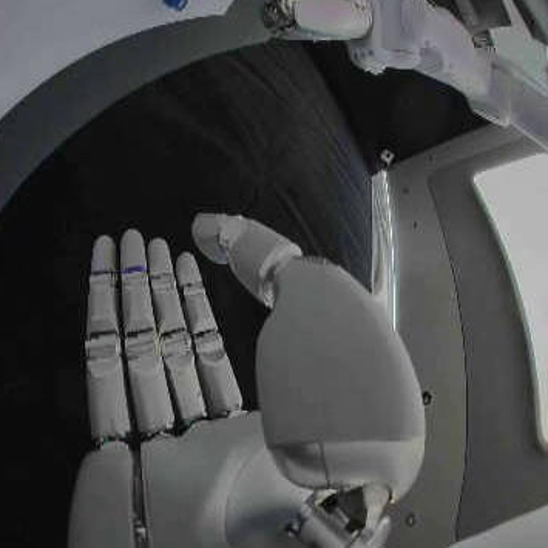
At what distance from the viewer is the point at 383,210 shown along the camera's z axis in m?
2.457

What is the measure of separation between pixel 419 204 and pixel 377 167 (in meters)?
1.054

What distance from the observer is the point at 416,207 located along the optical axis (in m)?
2.051

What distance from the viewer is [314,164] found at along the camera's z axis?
141.9 centimetres

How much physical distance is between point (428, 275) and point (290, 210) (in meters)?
1.403

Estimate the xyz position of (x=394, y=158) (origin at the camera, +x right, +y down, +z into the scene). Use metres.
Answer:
(1.733, -1.322, 2.585)

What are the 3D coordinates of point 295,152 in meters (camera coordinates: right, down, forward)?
(0.148, -0.616, 1.246)

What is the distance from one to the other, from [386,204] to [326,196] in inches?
57.14

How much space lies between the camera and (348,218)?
180.4cm

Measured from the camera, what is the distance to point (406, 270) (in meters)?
1.807

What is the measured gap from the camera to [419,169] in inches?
88.93

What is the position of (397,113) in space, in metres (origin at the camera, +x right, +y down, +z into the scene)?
(1.575, -1.603, 2.119)

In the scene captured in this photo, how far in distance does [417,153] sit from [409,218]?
3.282ft

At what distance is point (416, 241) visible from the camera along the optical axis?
1.870 metres

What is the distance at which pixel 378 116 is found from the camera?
2.265m

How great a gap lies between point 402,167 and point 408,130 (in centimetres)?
43.3

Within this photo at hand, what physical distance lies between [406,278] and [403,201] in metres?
0.927

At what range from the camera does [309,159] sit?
4.531 feet
